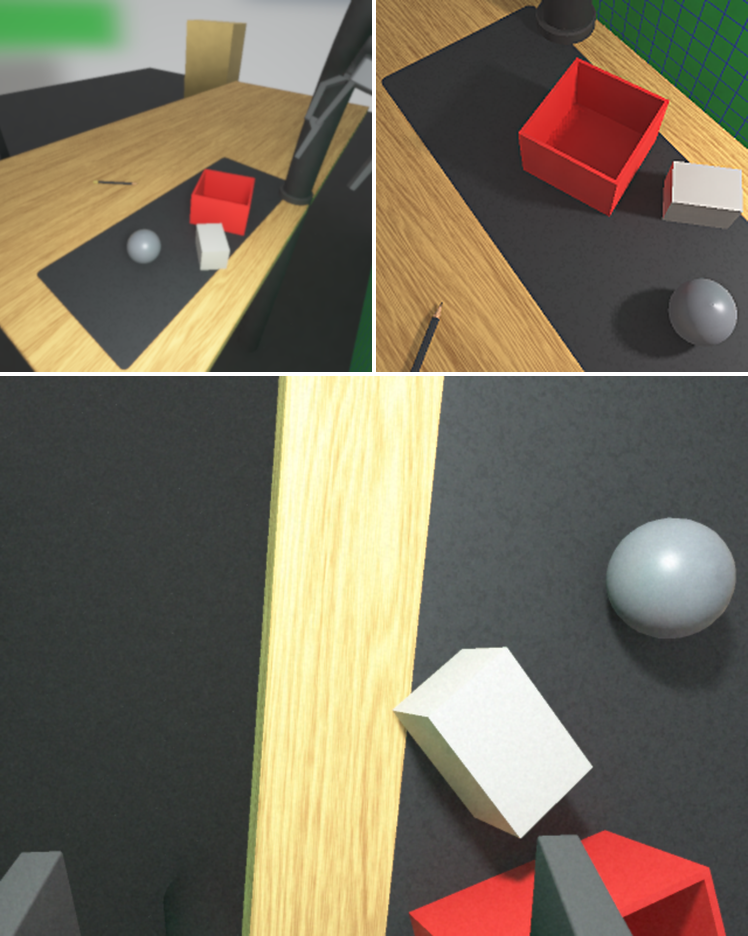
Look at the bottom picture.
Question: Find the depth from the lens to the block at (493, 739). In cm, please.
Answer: 35.2 centimeters

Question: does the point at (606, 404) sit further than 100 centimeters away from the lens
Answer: no

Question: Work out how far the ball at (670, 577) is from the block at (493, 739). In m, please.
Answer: 0.126 meters

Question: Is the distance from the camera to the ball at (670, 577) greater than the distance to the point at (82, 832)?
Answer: no

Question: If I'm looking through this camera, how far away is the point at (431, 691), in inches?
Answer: 14.7 inches

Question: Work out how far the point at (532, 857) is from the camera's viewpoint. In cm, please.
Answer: 41.6 centimeters

